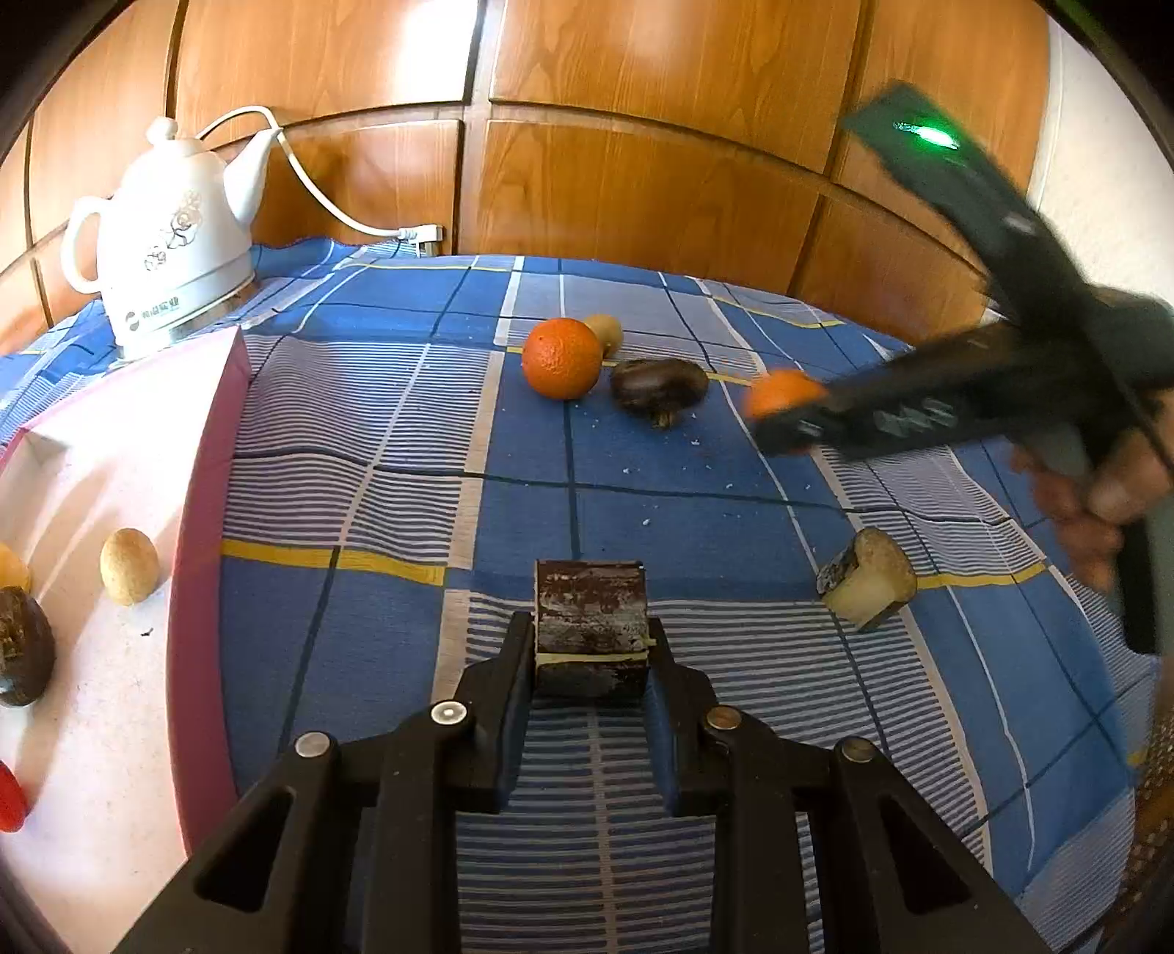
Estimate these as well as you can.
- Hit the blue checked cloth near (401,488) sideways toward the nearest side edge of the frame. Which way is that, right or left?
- Left.
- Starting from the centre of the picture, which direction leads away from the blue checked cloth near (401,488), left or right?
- Right.
